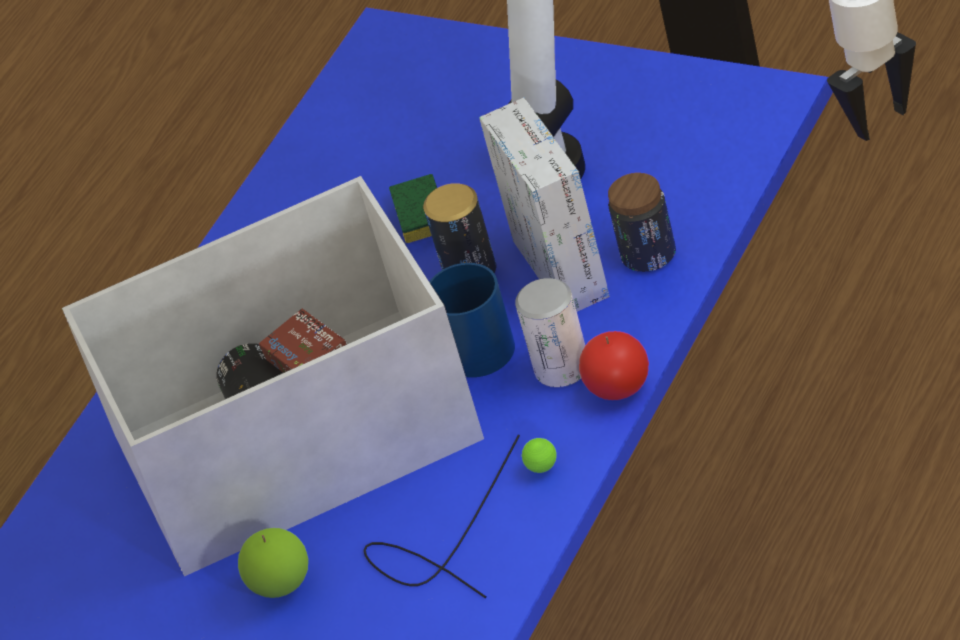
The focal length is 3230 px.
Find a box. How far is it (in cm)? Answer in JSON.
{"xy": [299, 342], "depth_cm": 375.3}
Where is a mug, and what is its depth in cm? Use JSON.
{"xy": [475, 317], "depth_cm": 375.5}
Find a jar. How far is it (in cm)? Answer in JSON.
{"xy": [641, 222], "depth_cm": 382.4}
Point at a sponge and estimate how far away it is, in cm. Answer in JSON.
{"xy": [413, 206], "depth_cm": 402.3}
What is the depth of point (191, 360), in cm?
384.1
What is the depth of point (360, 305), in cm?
389.4
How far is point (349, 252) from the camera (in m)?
3.84
